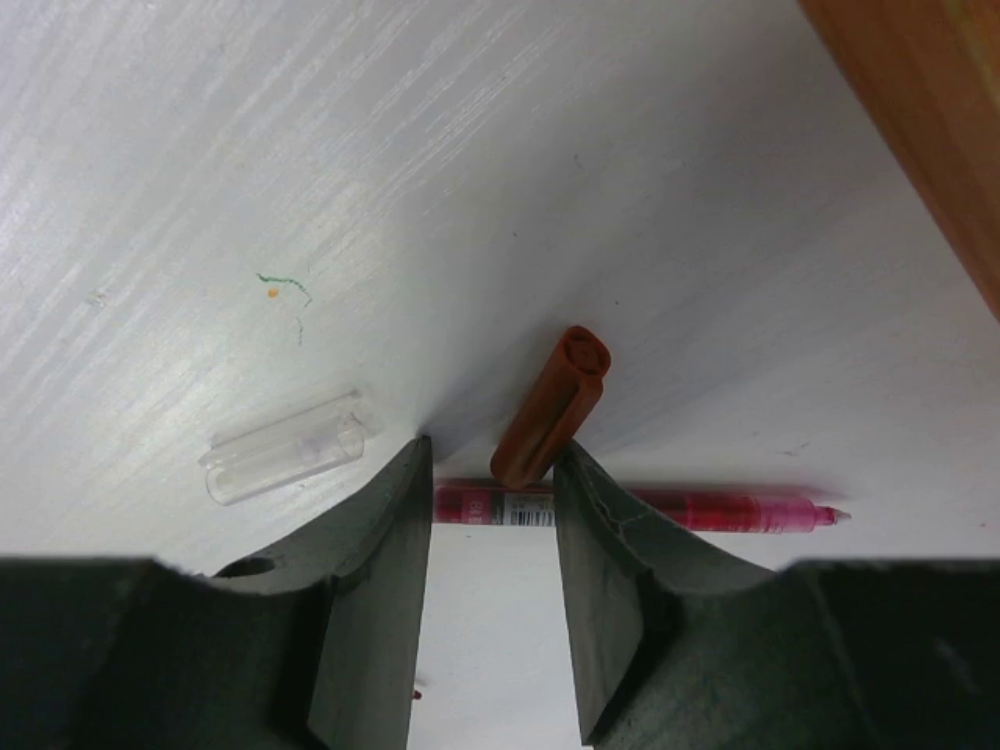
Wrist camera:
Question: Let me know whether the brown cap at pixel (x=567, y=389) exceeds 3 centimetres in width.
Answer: Nope.

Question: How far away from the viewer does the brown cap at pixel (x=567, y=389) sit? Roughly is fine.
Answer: ~13 centimetres.

